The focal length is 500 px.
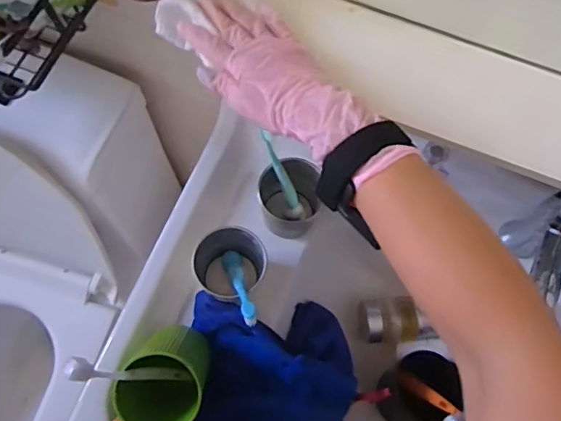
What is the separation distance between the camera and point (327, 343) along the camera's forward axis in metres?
0.61

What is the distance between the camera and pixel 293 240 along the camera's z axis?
2.041 ft

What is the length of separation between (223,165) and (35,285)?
0.57 m

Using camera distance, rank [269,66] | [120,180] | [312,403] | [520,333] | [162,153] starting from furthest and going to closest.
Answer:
[162,153] → [120,180] → [312,403] → [269,66] → [520,333]

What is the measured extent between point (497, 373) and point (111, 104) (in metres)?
0.58

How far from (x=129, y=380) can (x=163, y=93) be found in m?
0.50

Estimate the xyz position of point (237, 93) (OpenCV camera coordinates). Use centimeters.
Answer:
(-3.4, -9.1, 39.6)

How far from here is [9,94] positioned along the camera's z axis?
644 mm

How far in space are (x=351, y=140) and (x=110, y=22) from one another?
522 millimetres

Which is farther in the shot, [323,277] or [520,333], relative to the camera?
[323,277]

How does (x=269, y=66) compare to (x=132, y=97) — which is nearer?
(x=269, y=66)

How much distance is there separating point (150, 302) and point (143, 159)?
0.999 feet

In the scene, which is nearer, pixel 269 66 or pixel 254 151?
pixel 269 66

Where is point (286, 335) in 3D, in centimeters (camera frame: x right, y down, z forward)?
(0.7, 15.1, 60.6)

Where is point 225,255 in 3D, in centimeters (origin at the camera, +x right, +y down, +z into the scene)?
(-6.4, 5.2, 58.7)

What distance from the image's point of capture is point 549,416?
223mm

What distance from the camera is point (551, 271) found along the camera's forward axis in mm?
508

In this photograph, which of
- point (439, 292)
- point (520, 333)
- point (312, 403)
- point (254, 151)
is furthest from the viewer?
point (254, 151)

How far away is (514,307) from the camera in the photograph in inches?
10.33

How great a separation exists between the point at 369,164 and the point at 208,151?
34.9cm

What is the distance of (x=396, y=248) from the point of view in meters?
0.31

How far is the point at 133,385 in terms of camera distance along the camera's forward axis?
1.488ft

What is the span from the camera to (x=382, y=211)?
319 mm
